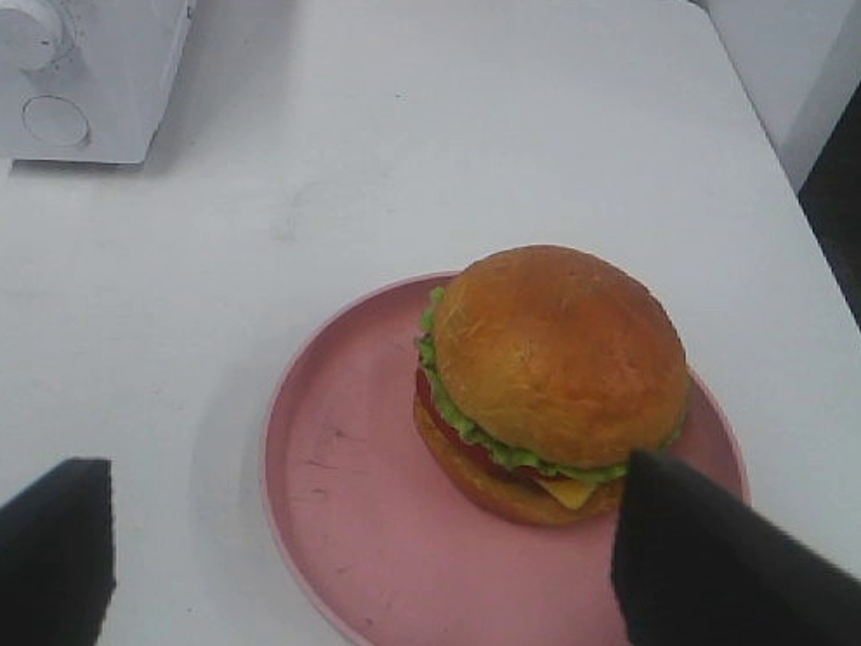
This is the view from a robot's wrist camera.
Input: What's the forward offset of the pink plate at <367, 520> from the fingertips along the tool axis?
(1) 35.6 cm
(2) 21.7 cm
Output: 2
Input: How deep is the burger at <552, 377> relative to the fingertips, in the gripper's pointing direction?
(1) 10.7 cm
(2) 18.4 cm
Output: 2
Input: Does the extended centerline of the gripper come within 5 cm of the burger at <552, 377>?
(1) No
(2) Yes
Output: 1
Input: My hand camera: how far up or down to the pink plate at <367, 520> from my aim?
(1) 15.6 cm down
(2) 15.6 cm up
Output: 1
